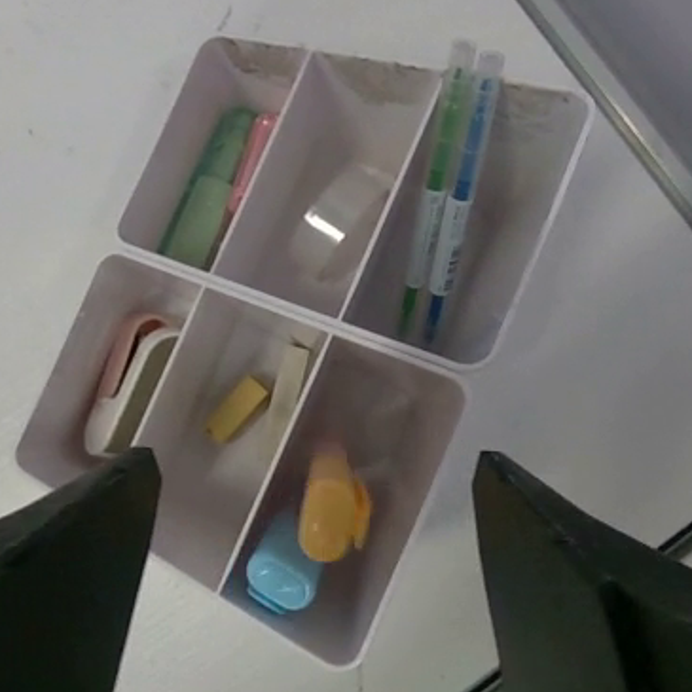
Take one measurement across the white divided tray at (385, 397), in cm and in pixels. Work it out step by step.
True size ≈ 19.3 cm
Edge pixels: (181, 570), (407, 66)
Size in the image = √((407 - 181)² + (570 - 66)²) = 552 px
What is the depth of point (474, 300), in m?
0.321
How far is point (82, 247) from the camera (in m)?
0.360
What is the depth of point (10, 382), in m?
0.356
